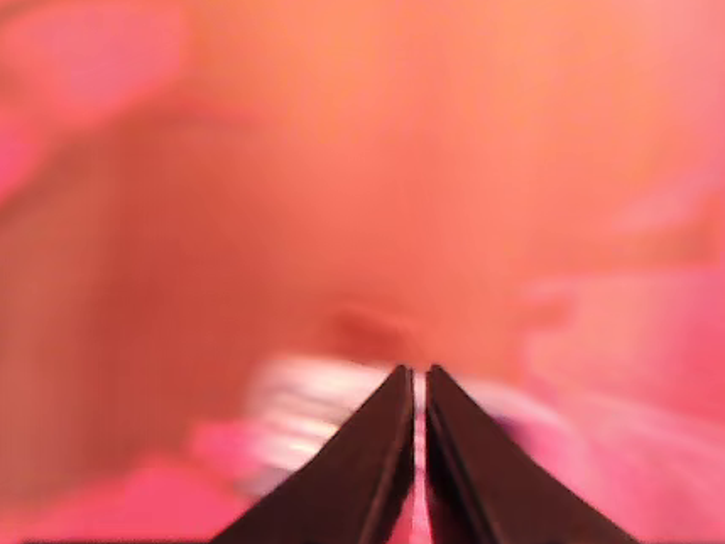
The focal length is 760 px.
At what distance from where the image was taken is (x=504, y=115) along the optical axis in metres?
0.175

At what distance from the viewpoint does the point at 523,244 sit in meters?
0.181

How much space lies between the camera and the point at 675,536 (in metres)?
0.200

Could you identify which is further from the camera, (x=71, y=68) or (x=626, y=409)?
(x=626, y=409)

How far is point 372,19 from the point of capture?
0.168 m

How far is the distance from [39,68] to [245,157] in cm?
4.5

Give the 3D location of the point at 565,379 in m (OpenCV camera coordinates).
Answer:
(0.050, 0.026, 0.188)

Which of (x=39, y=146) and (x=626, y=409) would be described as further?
(x=626, y=409)

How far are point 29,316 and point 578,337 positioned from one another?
126 millimetres

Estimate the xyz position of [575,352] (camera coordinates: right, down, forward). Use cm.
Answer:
(5.3, 2.0, 18.7)

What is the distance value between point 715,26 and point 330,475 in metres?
0.148

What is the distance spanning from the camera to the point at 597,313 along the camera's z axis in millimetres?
186

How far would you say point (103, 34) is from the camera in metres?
0.162

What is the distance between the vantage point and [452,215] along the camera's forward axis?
178mm

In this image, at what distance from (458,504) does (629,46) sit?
12.7cm

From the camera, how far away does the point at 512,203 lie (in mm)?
179

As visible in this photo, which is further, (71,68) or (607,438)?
(607,438)

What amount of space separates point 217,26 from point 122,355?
2.95 inches

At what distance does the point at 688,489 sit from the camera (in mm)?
198

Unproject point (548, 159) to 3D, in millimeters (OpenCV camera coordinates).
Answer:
(44, -27, 178)

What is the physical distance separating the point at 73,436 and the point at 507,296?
0.338 ft
